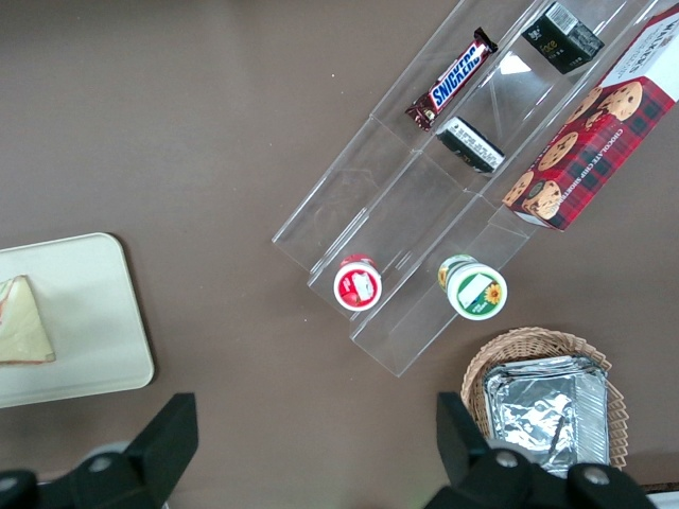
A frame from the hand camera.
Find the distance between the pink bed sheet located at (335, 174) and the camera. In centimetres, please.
not in view
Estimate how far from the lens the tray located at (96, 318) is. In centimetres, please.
66.8
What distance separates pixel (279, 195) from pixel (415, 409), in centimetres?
39.7
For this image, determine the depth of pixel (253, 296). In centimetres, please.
65.0
